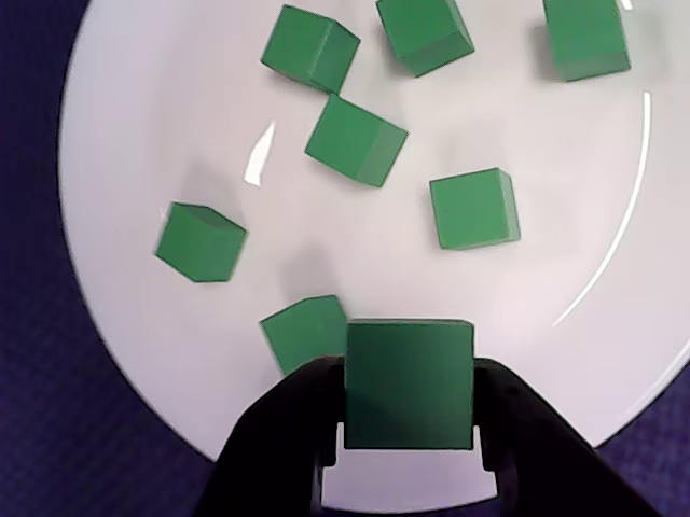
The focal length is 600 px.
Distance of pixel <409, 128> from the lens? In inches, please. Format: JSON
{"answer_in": 8.0}

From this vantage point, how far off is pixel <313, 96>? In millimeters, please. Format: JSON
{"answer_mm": 213}

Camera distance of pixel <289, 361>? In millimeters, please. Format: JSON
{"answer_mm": 193}

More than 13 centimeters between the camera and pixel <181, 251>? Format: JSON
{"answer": true}

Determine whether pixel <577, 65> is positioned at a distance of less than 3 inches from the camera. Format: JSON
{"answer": false}

